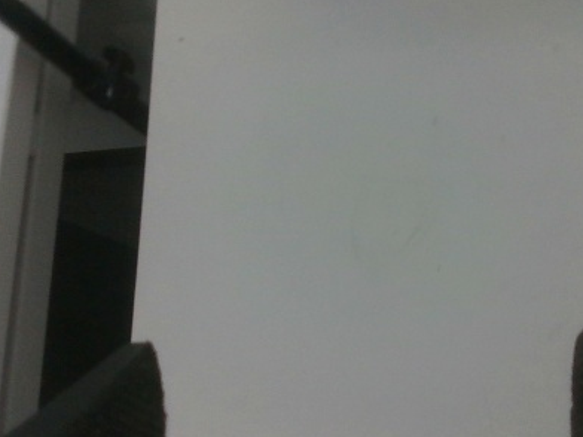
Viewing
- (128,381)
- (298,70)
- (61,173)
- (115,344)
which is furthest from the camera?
(61,173)

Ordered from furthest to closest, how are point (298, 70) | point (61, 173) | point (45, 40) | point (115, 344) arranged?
point (61, 173) → point (115, 344) → point (45, 40) → point (298, 70)

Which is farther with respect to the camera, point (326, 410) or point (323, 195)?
point (323, 195)

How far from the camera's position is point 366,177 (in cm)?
36.7

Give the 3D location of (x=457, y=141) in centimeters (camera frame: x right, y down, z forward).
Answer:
(8.9, -4.1, 35.6)

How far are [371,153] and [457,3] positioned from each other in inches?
3.98

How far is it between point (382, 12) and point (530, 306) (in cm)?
19.0

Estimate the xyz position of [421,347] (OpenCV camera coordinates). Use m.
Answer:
(0.066, 0.065, 0.336)

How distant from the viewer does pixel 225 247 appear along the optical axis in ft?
1.259

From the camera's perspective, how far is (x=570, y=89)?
1.127 feet

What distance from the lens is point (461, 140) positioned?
355 millimetres

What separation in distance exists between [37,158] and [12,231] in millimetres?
59

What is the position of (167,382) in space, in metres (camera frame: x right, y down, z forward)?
(-0.067, 0.089, 0.375)

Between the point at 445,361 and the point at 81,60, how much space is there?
0.326m

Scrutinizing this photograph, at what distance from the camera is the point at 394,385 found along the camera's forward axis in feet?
1.100

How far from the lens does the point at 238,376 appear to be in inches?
14.30

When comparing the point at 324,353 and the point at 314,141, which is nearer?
the point at 324,353

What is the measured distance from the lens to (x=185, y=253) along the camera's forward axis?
39.0 centimetres

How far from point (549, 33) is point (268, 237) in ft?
0.625

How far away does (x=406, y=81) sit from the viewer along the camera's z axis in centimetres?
37.5

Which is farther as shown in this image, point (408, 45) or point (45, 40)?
point (45, 40)

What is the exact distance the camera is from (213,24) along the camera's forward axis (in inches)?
16.80
